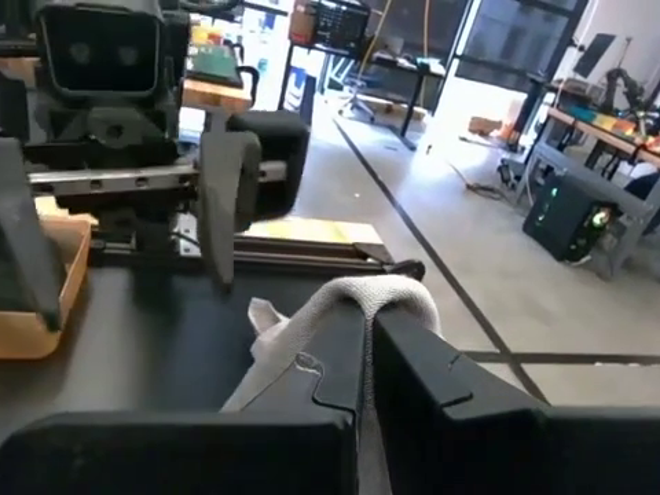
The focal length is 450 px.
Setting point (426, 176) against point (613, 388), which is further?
point (426, 176)

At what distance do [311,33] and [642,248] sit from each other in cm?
303.5

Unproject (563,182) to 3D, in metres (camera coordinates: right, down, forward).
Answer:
(1.668, -0.468, 3.184)

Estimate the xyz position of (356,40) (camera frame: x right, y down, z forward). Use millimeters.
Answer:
(226, -1743, 3742)

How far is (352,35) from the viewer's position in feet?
12.191

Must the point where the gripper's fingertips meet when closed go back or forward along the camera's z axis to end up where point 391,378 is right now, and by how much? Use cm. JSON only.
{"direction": "back", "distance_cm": 2.7}

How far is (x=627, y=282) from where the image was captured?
120.29 inches

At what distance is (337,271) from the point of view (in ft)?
2.355

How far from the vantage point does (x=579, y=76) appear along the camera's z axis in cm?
377.4

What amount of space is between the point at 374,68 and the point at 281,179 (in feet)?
15.085

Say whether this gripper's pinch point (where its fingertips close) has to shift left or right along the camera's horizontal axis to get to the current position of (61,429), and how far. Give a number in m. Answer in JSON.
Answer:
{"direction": "left", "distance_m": 0.032}

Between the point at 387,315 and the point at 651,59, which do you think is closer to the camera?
the point at 387,315

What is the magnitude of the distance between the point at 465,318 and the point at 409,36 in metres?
3.192

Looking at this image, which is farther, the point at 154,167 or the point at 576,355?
the point at 576,355

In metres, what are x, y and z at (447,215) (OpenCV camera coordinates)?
(0.877, -0.243, 3.345)

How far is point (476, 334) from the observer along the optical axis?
213.9cm

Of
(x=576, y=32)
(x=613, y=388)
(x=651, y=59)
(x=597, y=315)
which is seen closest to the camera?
(x=613, y=388)

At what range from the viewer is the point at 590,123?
10.589 ft

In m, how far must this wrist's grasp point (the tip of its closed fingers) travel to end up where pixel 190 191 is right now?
0.154

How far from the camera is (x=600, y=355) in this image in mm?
2221

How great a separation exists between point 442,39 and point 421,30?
0.282 meters

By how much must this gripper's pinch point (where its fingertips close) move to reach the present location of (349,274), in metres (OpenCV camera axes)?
(0.021, 0.025, 0.613)

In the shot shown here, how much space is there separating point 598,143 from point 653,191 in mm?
771

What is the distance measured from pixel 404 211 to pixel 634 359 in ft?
5.300

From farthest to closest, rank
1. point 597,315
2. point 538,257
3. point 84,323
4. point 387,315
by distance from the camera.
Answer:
point 538,257
point 597,315
point 84,323
point 387,315

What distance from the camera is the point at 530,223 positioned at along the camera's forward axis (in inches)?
134.83

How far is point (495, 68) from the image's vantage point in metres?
4.688
